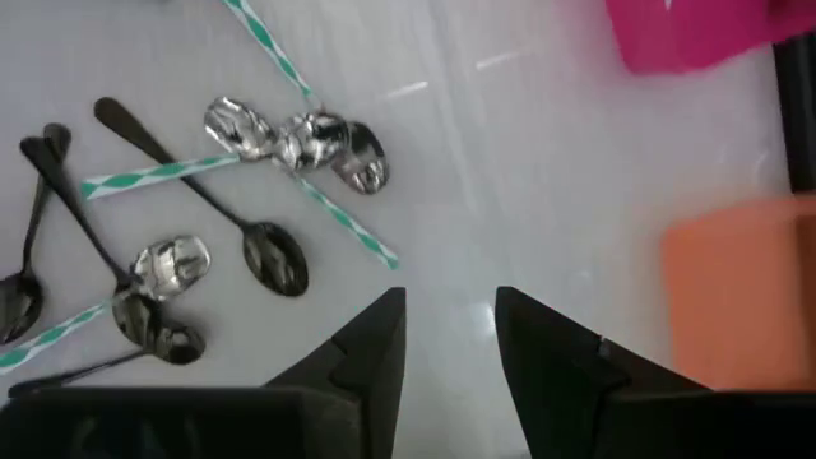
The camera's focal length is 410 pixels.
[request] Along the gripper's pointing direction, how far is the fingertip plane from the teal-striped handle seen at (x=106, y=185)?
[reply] The teal-striped handle seen at (x=106, y=185) is 199 mm ahead.
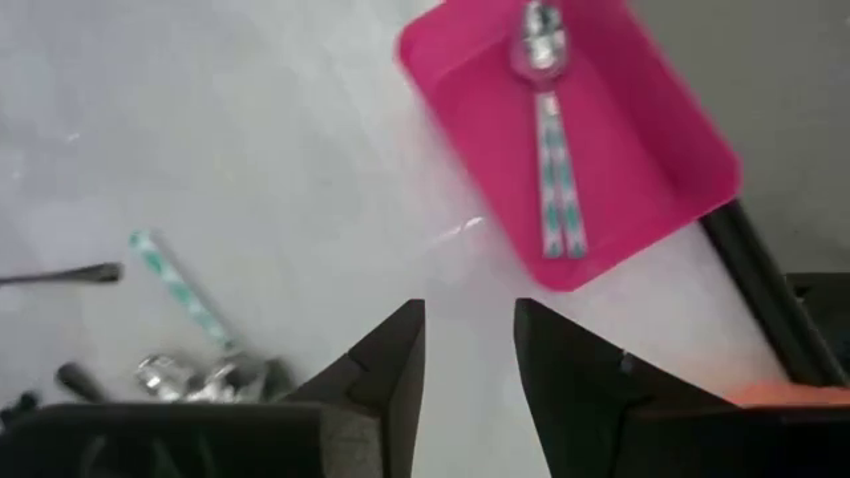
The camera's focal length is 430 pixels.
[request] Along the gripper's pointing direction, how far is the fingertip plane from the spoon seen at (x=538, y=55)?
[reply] The spoon seen at (x=538, y=55) is 222 mm ahead.
